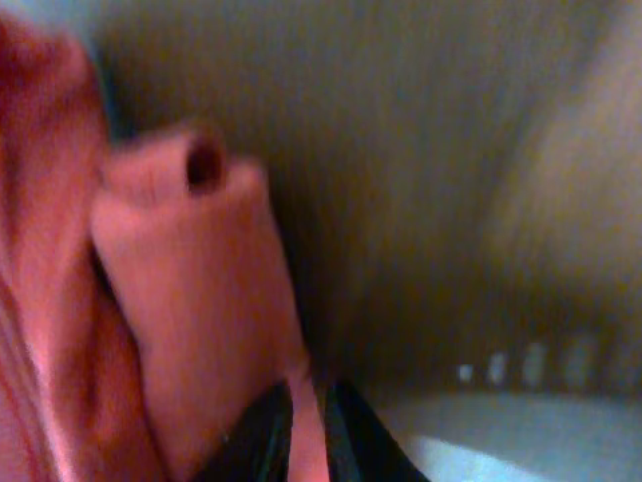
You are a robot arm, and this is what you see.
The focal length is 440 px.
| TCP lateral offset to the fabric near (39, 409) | Left by 0.051 meters |
